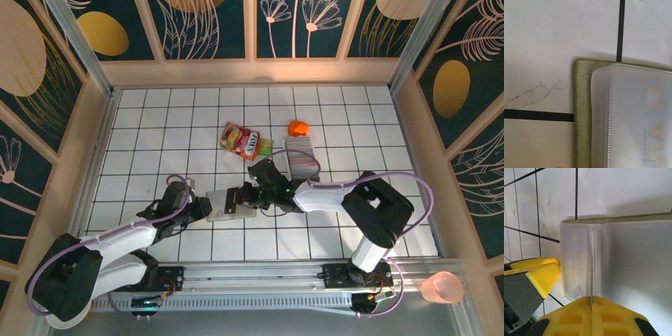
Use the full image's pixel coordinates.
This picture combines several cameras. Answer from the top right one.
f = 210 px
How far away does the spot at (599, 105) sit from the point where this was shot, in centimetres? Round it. About 10 centimetres.
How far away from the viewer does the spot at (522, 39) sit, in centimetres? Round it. Somewhere near 9 centimetres.
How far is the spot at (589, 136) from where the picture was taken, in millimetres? Close to 104 millimetres.
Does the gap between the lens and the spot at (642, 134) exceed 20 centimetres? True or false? False.
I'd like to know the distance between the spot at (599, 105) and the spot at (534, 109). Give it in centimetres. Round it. Somewhere around 3 centimetres.
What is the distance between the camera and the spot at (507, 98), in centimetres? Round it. Close to 9 centimetres.
